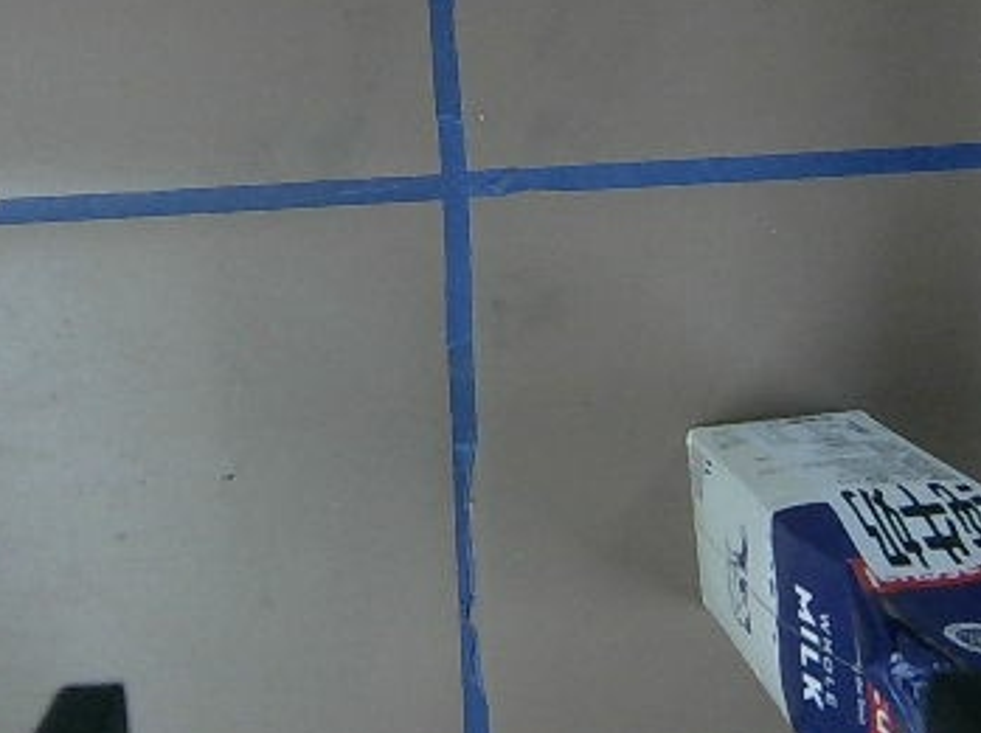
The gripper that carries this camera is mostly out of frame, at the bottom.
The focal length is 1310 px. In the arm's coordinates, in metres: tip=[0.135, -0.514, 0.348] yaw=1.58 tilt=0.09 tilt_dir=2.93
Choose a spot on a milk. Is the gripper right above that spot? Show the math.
Milk: pixel (909, 613)
Where the gripper would land: (439, 358)
Gap right in the picture: about 0.121 m
Gap up in the picture: about -0.051 m
Picture right, in the arm's axes = (cos(yaw), sin(yaw)) = (cos(1.58), sin(1.58)) = (-0.009, 1.000)
Picture up, in the arm's axes = (-sin(yaw), cos(yaw)) = (-1.000, -0.009)
Move = gap right * picture right + gap up * picture up = 0.121 * (-0.009, 1.000) + (-0.051) * (-1.000, -0.009) = (0.050, 0.121) m
Goal = tip + move = (0.135, -0.514) + (0.050, 0.121) = (0.185, -0.393) m
Length of the move = sqrt(0.050^2 + 0.121^2) = 0.131 m
Lined up (within 0.02 m)? 0.131 >= 0.02, so no
